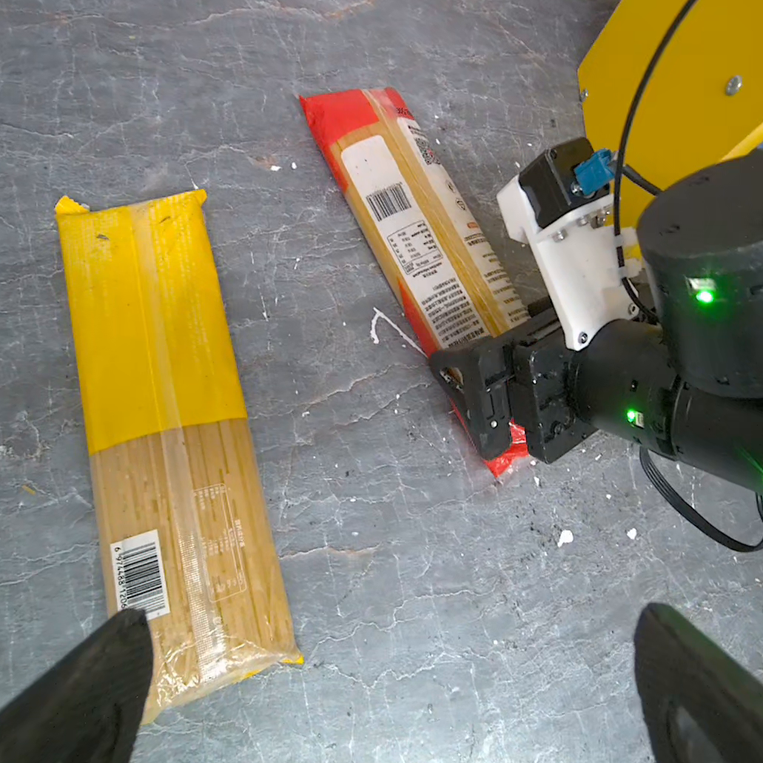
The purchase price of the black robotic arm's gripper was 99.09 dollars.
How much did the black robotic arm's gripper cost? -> 99.09 dollars
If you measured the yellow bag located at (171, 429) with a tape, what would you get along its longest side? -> 10 inches
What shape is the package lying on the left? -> A long, flat rectangle
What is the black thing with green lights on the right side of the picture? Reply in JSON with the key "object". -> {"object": "robotic arm"}
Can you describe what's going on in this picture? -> A black robotic arm with green lights is reaching in from the right, its gripper at the lower end of a red-trimmed package. Another package, yellow at the top and clear below with long thin strands showing, lies to the left. Both are on a grey, veined surface with a few small white bits scattered about.
